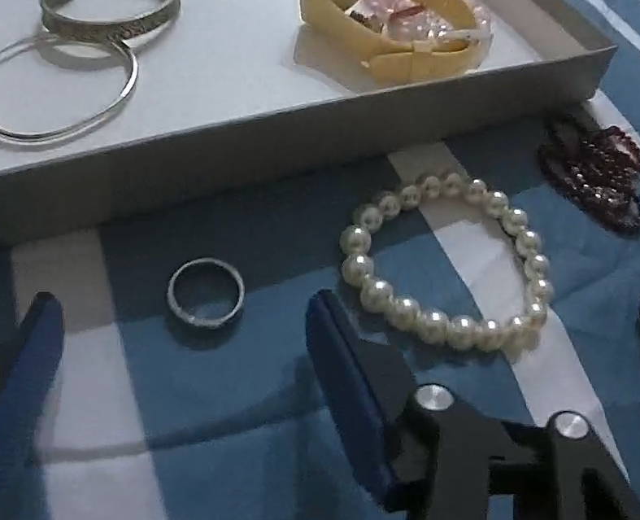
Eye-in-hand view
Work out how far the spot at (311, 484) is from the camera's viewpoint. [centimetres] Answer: The spot at (311, 484) appears at a camera distance of 12 centimetres.
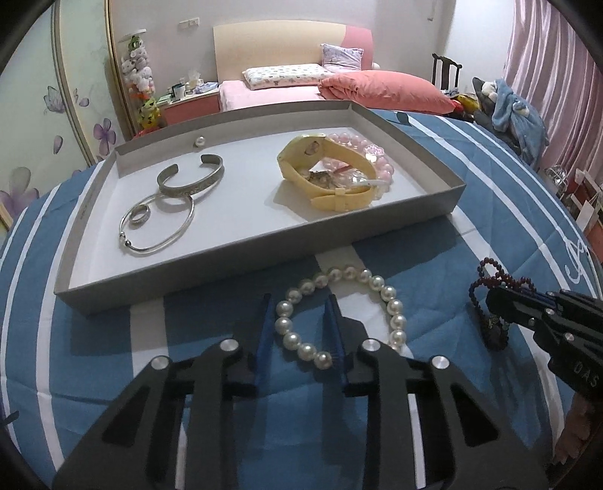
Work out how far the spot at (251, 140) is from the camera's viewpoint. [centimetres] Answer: The spot at (251, 140) appears at a camera distance of 24 centimetres.
